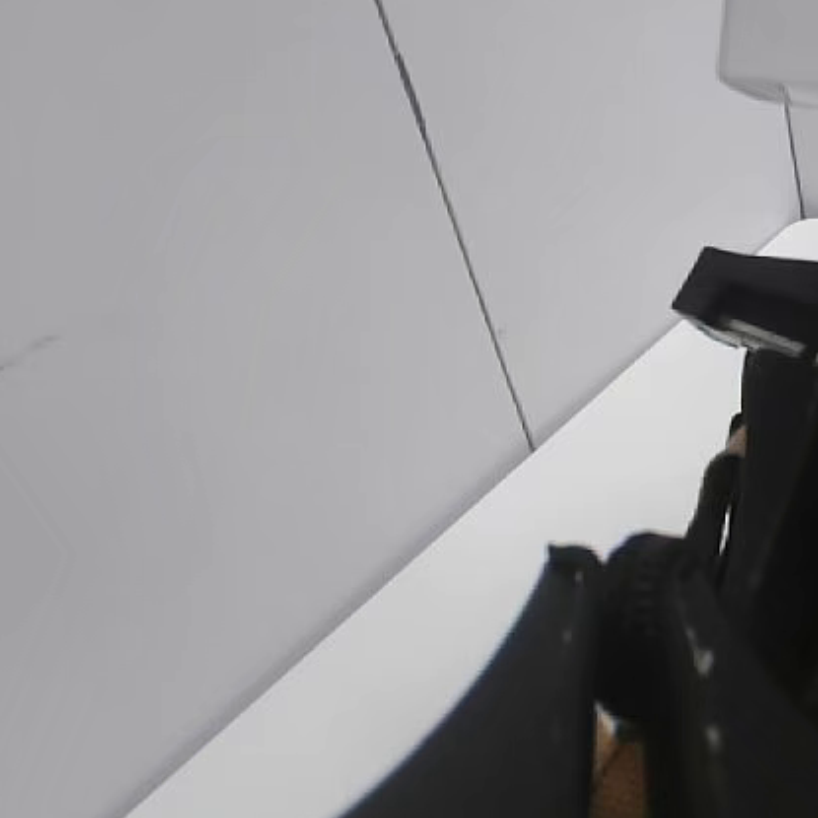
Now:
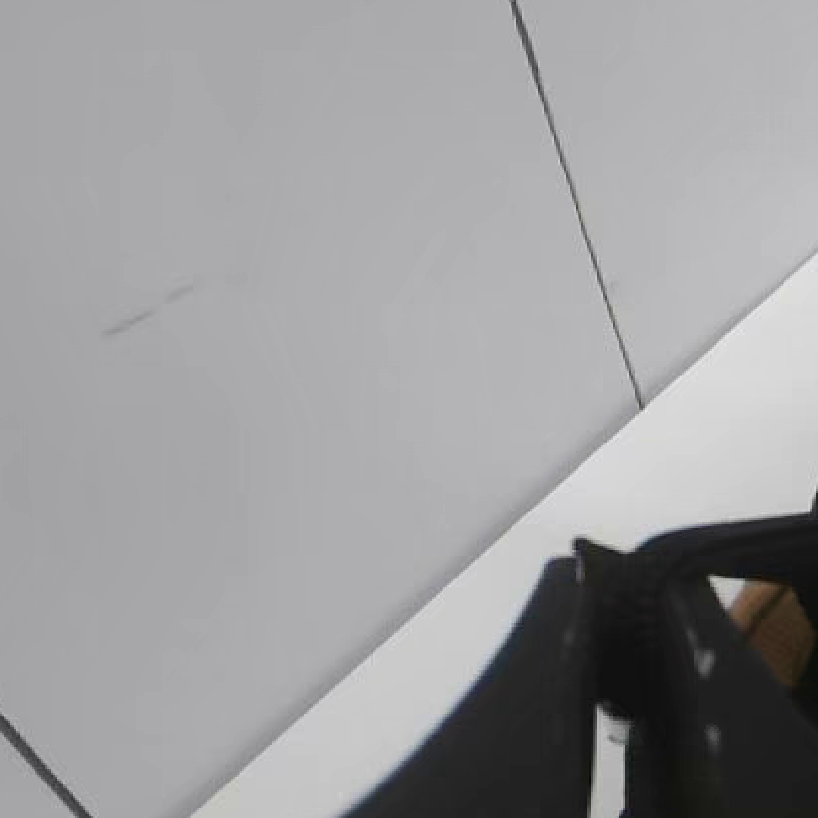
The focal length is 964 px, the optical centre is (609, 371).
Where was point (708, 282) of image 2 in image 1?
[599, 329]
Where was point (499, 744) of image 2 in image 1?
on the gripper
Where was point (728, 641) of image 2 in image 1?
on the gripper
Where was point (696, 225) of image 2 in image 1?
[586, 273]
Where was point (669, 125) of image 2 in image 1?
[556, 177]
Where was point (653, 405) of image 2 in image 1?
[544, 447]
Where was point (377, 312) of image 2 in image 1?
[257, 361]
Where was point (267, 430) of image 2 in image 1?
[139, 482]
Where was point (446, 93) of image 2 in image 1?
[329, 145]
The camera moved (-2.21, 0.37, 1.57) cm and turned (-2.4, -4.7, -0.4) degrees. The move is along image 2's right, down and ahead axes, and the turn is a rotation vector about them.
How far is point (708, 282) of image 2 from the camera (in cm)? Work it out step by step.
Same point in image 1: (599, 329)
Lens distortion: small
Corrected for the turn = (599, 329) rotated by (2.4, 4.7, 0.4) degrees = (679, 288)
Parallax in x = 679 − 708 = -29 px
Pixels from centre = 679 − 609 = 70 px
Depth = (focal length × move right − pixels from centre × move ahead) ÷ parallax = (964 × (-2.21) − 70 × 1.57) ÷ (-29) = (-2130.44 − 109.9) ÷ (-29) = -2240.34 ÷ (-29) = 77.3 cm
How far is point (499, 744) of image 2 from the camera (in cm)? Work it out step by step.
Same point in image 1: it moves with the camera, so can't triangulate
Depth by eye ≈ 7.8 cm
